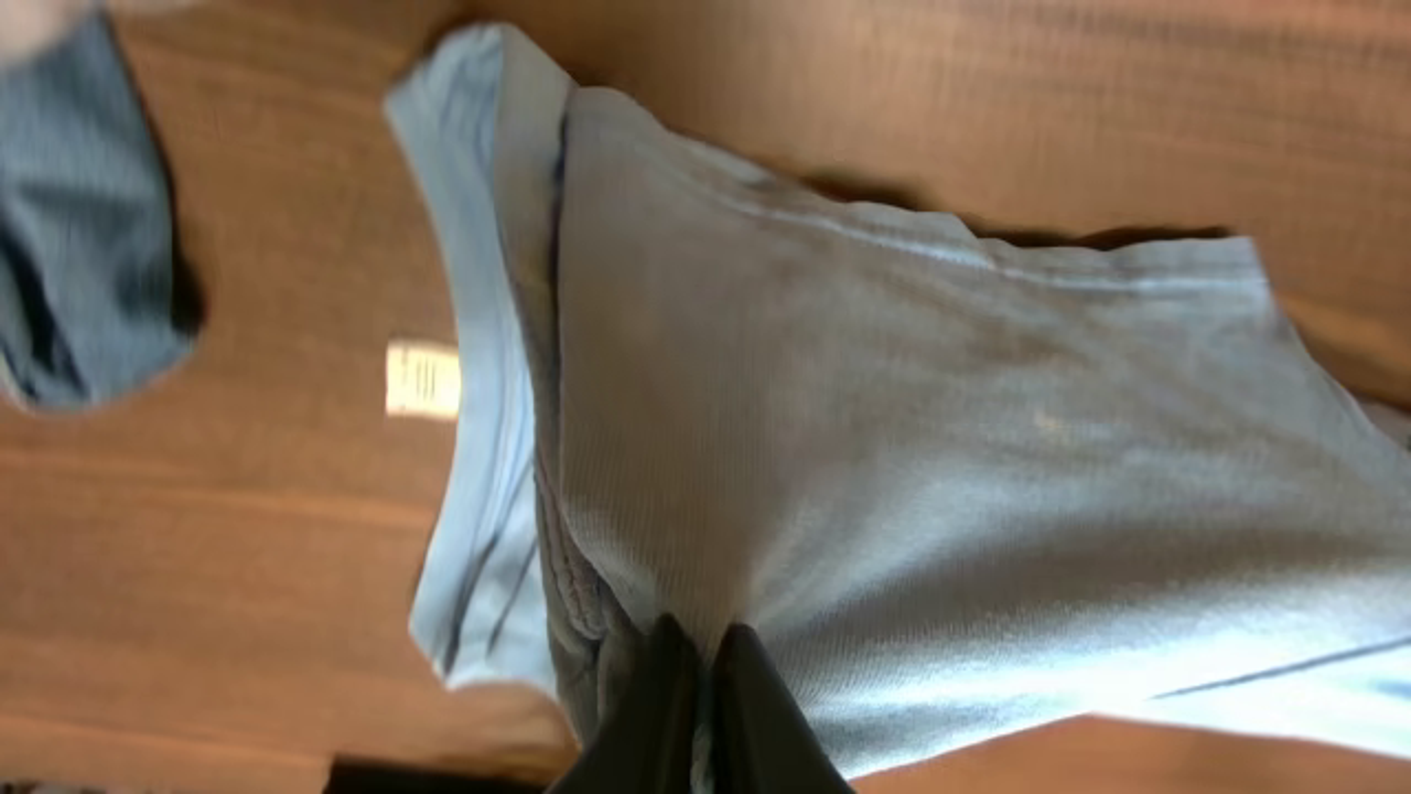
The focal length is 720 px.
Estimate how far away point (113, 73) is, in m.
0.170
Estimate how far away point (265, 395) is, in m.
0.233
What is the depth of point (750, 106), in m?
0.183
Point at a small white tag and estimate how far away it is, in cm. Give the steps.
Location: (424, 362)
Edge pixels: (386, 379), (459, 379)
Size in pixels = 459 - 386 = 73 px
Real size ≈ 2.3 cm
Distance = focal length × real size / size in pixels = 720 × 2.3 / 73 = 22.7 cm
